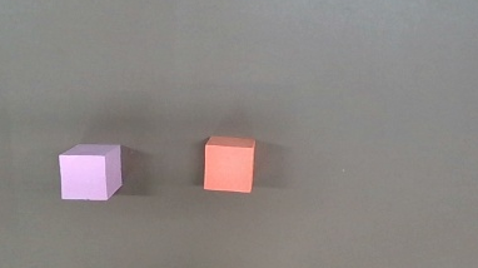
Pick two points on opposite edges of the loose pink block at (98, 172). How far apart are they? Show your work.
Real size ≈ 7.6 cm
Edges: (60, 172), (120, 172)
Apparent size = 120 - 60 = 60 px
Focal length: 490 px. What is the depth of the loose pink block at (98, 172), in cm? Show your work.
Distance = focal length × real size / apparent size = 490 × 7.6 / 60 = 62.1 cm
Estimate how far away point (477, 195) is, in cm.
69.1
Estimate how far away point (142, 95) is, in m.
0.67
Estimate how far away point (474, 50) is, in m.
0.65
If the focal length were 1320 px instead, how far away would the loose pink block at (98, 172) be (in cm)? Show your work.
Distance = focal length × real size / apparent size = 1320 × 7.6 / 60 = 167.2 cm
